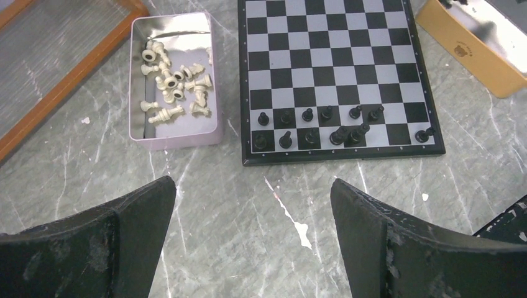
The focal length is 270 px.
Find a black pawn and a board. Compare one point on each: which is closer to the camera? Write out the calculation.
Black pawn: pixel (286, 142), depth ≈ 36.0 cm
Board: pixel (330, 51), depth ≈ 40.8 cm
Comparison: 36.0 < 40.8
Closer: black pawn
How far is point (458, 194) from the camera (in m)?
0.37
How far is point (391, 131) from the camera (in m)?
0.37
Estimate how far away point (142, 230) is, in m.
0.11
